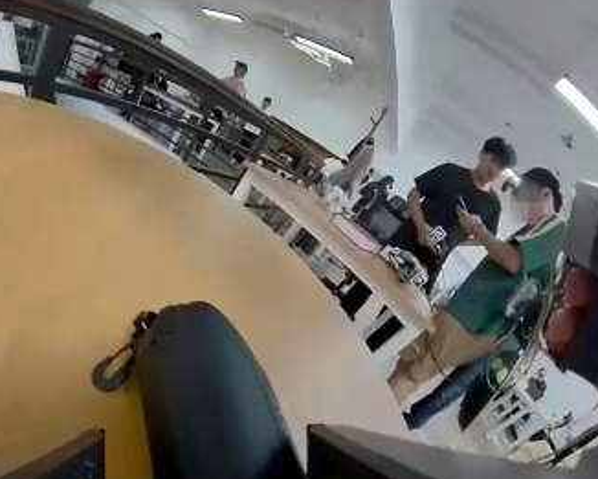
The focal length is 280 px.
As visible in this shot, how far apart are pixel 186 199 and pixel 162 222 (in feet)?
0.40

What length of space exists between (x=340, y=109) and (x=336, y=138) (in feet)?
1.87

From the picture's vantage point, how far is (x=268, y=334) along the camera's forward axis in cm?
24.6

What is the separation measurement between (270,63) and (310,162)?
3.63 metres

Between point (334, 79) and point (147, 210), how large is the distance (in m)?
6.04

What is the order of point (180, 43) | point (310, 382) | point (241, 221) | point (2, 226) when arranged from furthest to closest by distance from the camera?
1. point (180, 43)
2. point (241, 221)
3. point (310, 382)
4. point (2, 226)

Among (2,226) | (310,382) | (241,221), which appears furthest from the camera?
(241,221)

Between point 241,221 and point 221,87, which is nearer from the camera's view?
point 241,221

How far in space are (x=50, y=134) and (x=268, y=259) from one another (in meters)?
0.39

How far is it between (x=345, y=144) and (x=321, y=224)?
4.90 metres

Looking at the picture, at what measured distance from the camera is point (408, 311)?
999 mm

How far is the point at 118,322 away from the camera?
0.454ft

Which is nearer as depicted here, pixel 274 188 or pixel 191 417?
pixel 191 417

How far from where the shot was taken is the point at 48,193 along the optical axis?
191mm

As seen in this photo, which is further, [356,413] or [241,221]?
[241,221]

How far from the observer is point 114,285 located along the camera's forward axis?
161 millimetres

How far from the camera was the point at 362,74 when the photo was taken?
5297mm

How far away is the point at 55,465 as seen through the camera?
0.04 meters

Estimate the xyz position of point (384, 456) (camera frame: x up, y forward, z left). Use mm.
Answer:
(-60, 69, -30)

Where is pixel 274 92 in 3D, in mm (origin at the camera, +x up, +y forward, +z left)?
(2933, 5508, 349)

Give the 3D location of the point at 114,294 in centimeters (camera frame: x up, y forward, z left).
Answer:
(-3.4, 15.4, 12.1)

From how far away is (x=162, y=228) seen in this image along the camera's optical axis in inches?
10.98

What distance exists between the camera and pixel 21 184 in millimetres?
173
